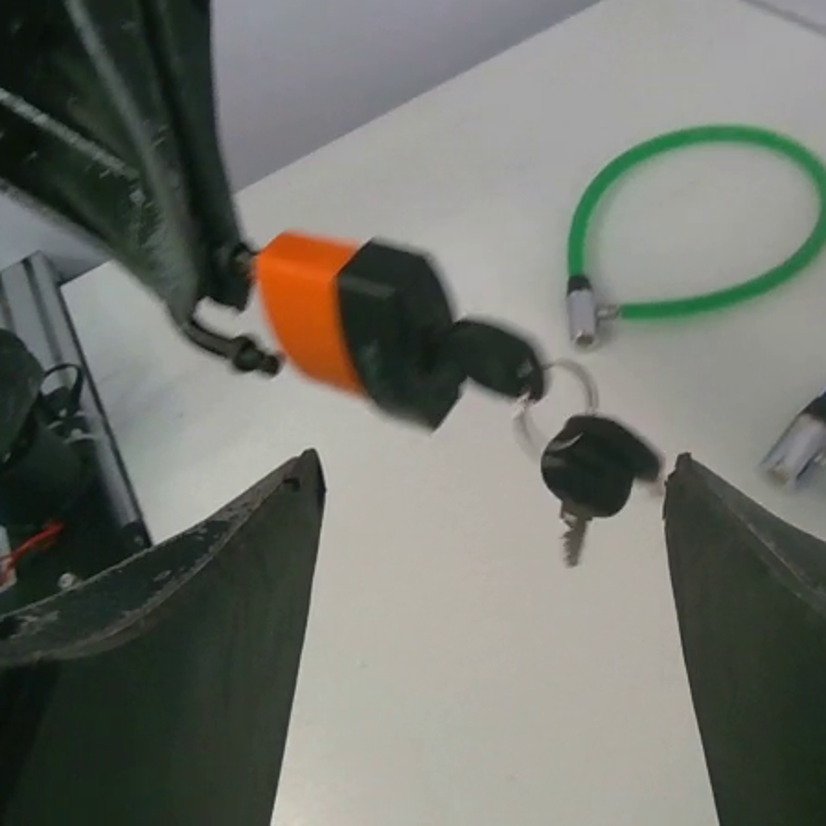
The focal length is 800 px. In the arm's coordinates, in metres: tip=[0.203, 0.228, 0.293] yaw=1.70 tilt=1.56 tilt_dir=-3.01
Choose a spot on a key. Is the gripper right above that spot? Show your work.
Key: at (488, 348)
Where the gripper would land: (630, 792)
Offset right in the picture: about 0.000 m
Offset up in the picture: about 0.027 m
Picture right, in the arm's axes = (cos(yaw), sin(yaw)) = (cos(1.70), sin(1.70)) = (-0.129, 0.992)
Picture up, in the arm's axes = (-sin(yaw), cos(yaw)) = (-0.992, -0.129)
Move = offset right * picture right + offset up * picture up = 0.000 * (-0.129, 0.992) + 0.027 * (-0.992, -0.129) = (-0.027, -0.003) m
Goal = tip + move = (0.203, 0.228) + (-0.027, -0.003) = (0.176, 0.225) m
Length of the move = sqrt((-0.027)^2 + (-0.003)^2) = 0.027 m
Lined up (within 0.02 m)? 0.027 >= 0.02, so no
